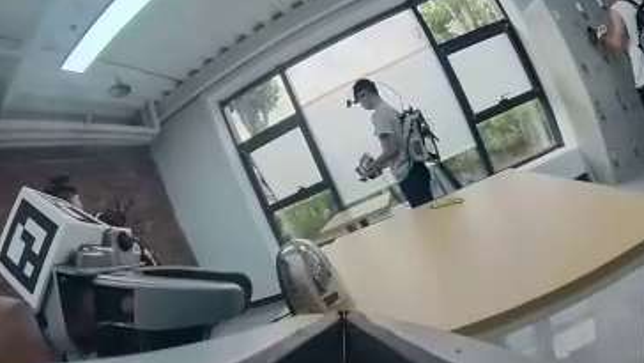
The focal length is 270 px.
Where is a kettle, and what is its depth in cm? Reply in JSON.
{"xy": [305, 275], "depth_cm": 54.8}
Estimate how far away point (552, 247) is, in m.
0.472
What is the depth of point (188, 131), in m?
2.936
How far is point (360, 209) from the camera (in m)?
2.344
